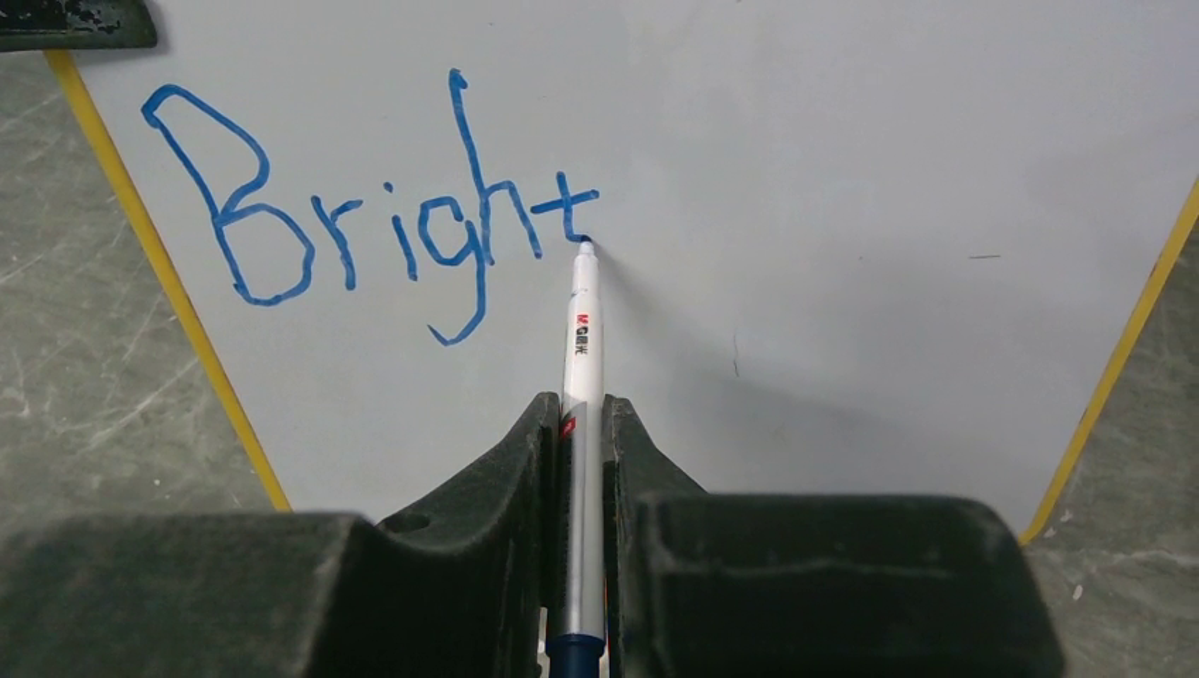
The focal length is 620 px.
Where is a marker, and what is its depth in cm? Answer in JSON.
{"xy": [576, 627], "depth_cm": 9.7}
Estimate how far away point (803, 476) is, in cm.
26.5
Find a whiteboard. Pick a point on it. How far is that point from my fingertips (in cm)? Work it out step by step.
Where the fingertips would meet: pixel (587, 413), depth ≈ 14.9 cm
Whiteboard: pixel (871, 182), depth ≈ 19.5 cm
Forward = object depth - fingertip depth = 19.5 - 14.9 = 4.6 cm
Right of the fingertips ≈ 8.9 cm
Down from the fingertips ≈ -6.8 cm
Distance = √(forward² + right² + down²) = √(4.6² + 8.9² + (-6.8)²) = 12.1 cm
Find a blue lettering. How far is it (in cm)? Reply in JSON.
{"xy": [231, 212], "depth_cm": 19.2}
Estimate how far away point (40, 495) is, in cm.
34.3
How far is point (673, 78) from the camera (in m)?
0.17
